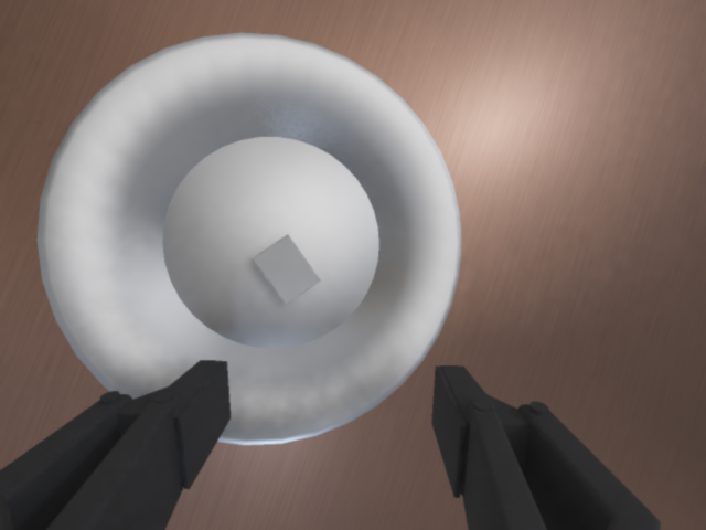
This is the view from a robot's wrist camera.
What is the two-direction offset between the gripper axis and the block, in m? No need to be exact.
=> Left 0.02 m and up 0.03 m
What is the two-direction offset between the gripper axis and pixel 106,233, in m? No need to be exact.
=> Left 0.10 m and up 0.05 m
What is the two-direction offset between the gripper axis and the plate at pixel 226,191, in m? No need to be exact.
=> Left 0.05 m and up 0.07 m
